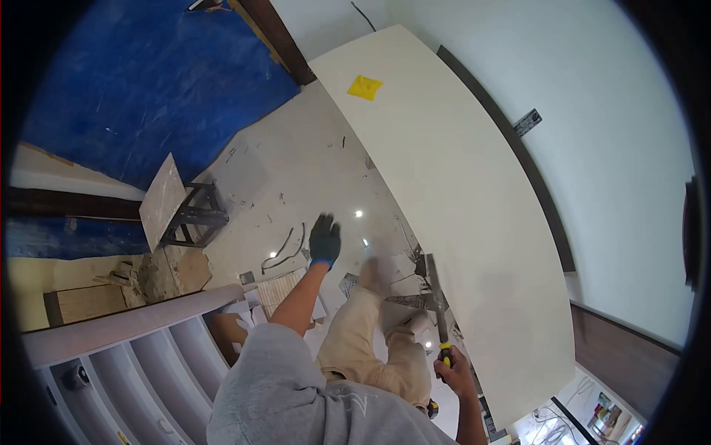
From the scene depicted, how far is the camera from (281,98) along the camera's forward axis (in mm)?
1227

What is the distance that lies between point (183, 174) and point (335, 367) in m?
1.59

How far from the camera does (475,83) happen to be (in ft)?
2.25

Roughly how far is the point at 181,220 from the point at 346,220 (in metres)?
0.95

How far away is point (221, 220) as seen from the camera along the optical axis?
129.5 centimetres

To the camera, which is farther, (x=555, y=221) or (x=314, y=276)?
(x=555, y=221)

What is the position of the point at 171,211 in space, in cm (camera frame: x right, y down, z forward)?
(-96.1, -11.2, 90.7)

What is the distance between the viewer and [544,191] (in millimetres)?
665

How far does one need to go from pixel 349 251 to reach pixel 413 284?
1.286 ft

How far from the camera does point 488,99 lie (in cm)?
68.5

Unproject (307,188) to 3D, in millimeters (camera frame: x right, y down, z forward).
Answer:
(-262, -251, 1241)

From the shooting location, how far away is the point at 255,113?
3.964ft

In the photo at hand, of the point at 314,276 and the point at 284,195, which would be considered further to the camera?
the point at 284,195

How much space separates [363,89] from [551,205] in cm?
88.1

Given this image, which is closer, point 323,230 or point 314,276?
point 314,276

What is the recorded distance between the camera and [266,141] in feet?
4.29

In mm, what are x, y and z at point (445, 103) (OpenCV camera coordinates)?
(324, -459, 664)

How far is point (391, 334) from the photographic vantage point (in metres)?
1.04

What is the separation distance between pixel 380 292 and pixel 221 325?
0.93 meters

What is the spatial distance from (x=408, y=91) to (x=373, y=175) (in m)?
0.56

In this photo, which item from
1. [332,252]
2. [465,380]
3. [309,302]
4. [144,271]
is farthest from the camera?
[144,271]

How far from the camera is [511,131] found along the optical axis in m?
0.67

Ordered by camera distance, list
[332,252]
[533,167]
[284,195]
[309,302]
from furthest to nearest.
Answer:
[284,195]
[533,167]
[332,252]
[309,302]
